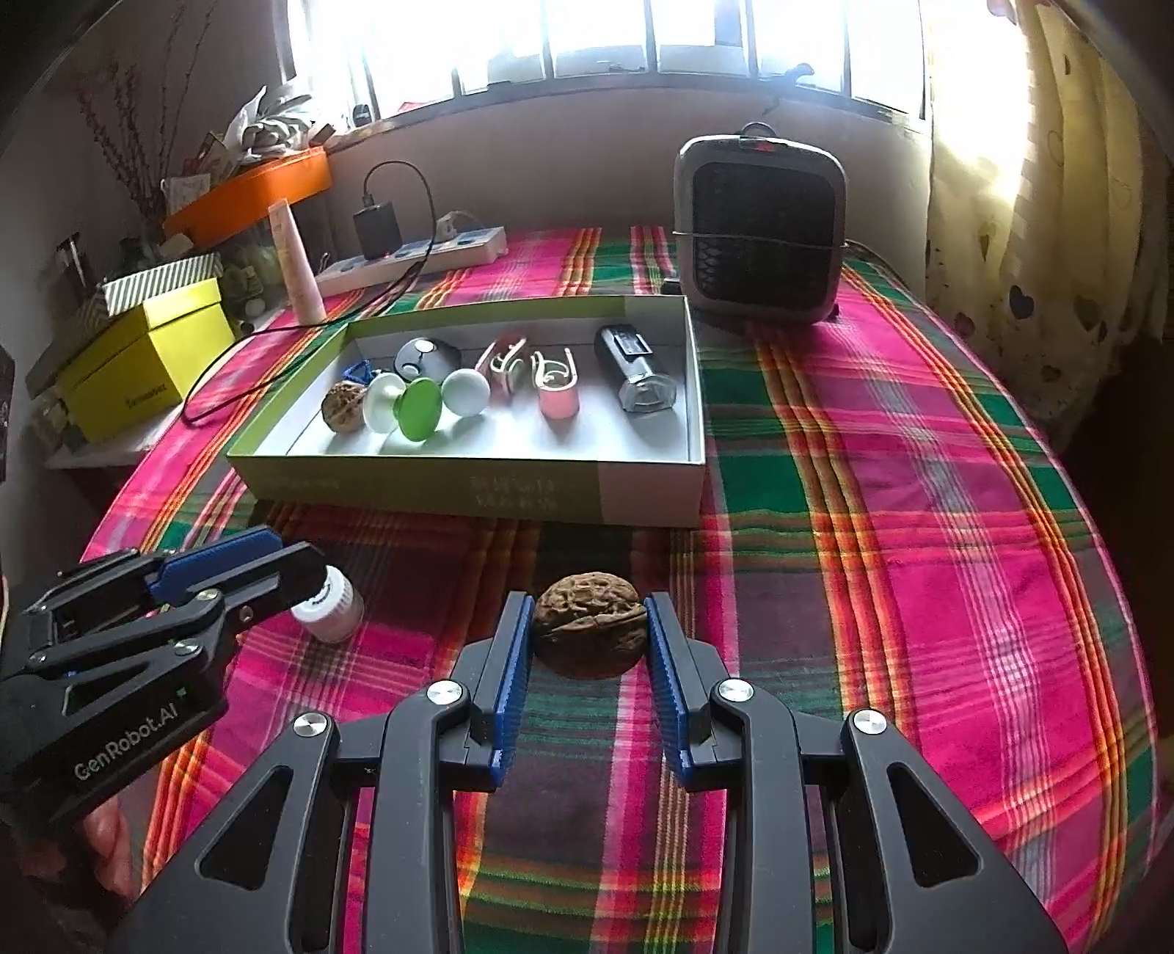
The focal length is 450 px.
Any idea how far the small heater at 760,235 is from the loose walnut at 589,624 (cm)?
26.5
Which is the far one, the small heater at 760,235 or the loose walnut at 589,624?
small heater
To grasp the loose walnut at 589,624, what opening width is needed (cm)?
2.8
